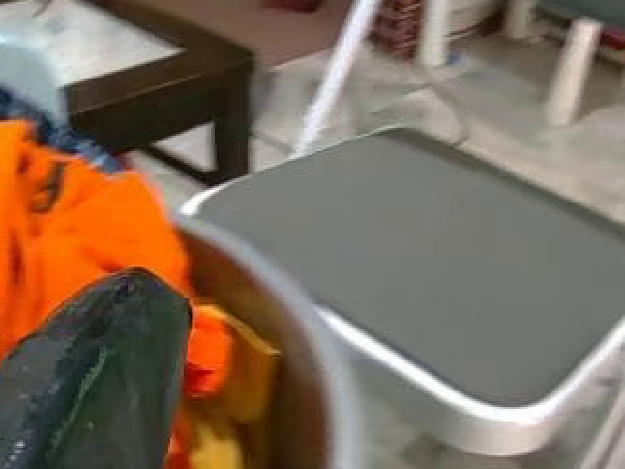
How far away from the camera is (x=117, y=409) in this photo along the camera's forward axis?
7.8 cm

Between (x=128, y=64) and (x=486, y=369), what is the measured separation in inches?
23.46

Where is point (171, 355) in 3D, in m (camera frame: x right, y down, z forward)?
(-0.017, 0.015, 0.098)

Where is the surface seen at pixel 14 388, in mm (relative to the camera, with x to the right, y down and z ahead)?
(-26, 14, 71)

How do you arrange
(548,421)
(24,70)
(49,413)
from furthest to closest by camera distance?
(548,421) → (24,70) → (49,413)

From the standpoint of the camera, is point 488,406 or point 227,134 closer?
point 488,406

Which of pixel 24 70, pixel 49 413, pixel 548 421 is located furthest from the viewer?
pixel 548 421

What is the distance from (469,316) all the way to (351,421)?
1.152 ft

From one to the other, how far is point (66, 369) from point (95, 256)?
0.660ft

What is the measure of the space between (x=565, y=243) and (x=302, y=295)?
479mm

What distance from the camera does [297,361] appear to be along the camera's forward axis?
1.192 feet

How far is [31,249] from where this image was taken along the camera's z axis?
0.261 m

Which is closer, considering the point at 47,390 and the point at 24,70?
the point at 47,390

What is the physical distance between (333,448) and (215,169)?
80.6 cm

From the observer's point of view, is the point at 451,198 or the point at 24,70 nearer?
the point at 24,70

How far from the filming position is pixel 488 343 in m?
0.616

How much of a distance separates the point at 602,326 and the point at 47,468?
657 mm

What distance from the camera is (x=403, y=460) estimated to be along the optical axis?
41.35 inches

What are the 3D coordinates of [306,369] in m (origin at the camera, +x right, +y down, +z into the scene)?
(-0.002, 0.061, 0.354)

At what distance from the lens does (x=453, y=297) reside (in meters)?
0.666

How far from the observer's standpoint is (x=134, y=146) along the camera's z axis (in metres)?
0.936

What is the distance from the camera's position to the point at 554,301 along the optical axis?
2.237 ft

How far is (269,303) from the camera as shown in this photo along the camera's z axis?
382mm
